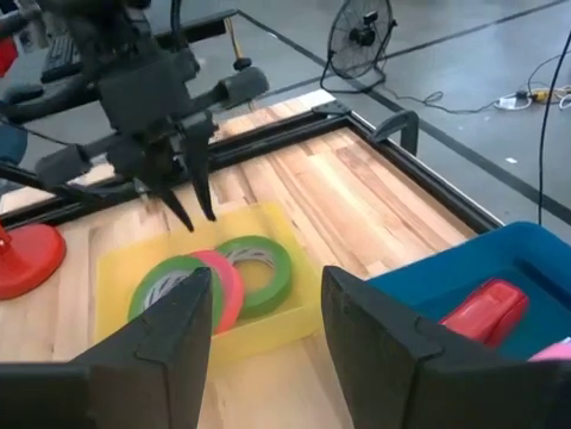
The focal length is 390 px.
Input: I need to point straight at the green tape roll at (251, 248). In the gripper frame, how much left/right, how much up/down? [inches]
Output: You'd move 0.5 in right and 6.8 in down.
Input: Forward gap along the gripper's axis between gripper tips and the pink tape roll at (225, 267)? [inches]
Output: 13.0 in more.
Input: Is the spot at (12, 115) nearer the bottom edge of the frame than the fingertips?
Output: Nope.
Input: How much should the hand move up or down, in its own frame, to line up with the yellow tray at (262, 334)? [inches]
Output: Go 8.1 in down.
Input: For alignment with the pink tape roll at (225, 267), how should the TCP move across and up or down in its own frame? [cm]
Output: Shift 2.1 cm left and 17.0 cm down.
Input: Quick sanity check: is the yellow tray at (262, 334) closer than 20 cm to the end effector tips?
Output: nope
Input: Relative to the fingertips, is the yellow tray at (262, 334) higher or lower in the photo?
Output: In the photo, the yellow tray at (262, 334) appears lower than the fingertips.
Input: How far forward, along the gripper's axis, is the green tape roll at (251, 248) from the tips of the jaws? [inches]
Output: Something like 15.4 in.
